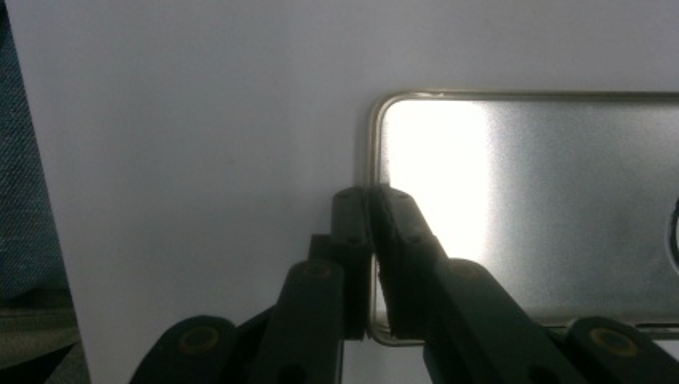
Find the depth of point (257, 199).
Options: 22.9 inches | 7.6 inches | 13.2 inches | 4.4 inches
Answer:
4.4 inches
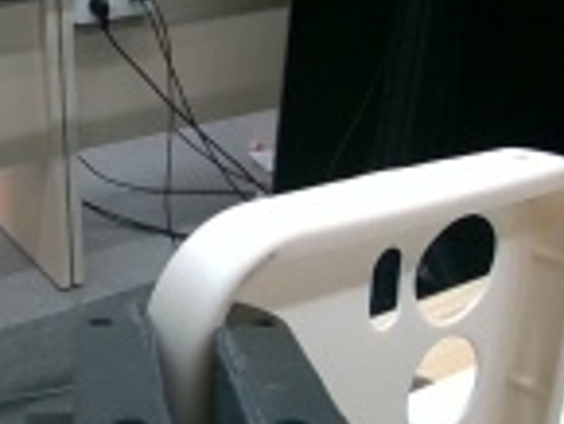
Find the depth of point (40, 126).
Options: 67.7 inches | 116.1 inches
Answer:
67.7 inches
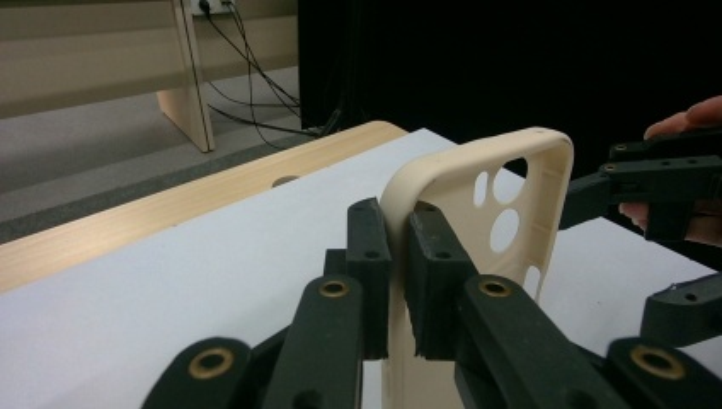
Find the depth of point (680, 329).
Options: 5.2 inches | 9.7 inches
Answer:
5.2 inches
